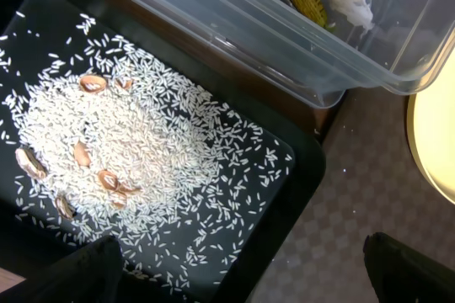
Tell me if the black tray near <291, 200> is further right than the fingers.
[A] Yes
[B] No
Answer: A
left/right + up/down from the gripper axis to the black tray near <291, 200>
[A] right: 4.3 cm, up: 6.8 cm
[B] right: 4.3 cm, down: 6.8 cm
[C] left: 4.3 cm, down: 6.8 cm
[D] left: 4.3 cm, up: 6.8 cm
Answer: B
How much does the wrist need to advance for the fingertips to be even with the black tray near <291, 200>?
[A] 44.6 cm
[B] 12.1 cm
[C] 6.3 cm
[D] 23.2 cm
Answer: B
